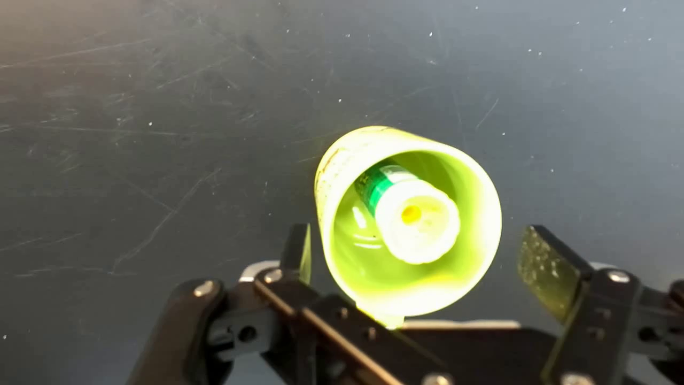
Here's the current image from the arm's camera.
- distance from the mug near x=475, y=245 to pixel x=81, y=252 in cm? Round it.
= 25
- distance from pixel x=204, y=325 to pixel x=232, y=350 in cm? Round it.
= 2
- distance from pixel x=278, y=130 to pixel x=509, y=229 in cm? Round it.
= 19
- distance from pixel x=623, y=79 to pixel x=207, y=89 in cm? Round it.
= 29
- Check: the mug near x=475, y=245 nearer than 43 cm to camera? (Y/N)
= Y.
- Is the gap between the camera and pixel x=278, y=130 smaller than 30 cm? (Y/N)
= Y.
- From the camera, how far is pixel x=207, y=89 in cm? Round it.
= 25
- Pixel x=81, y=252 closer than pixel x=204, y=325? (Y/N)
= N.
